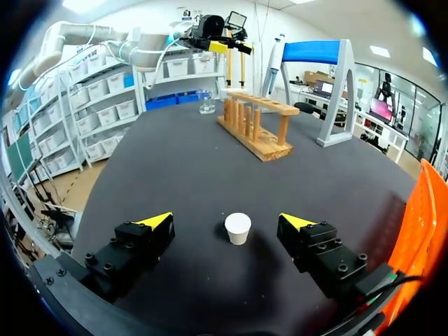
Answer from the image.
Can you tell how far the stopper is from the camera (m)? Use a full sentence.
Measured from the camera, the stopper is 0.113 metres away.
how wide the stopper is (m)? Use a full sentence.
Edge to edge, the stopper spans 0.020 metres.
